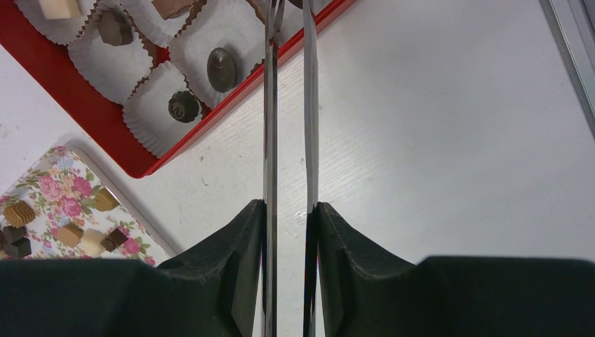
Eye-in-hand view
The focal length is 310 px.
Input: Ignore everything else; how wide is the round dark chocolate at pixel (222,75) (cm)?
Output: 2.5 cm.
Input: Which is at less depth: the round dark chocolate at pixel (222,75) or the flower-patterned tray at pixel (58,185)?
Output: The round dark chocolate.
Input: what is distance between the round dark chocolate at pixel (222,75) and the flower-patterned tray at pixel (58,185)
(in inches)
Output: 10.5 in.
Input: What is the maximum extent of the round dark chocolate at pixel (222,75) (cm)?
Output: 3.6 cm.
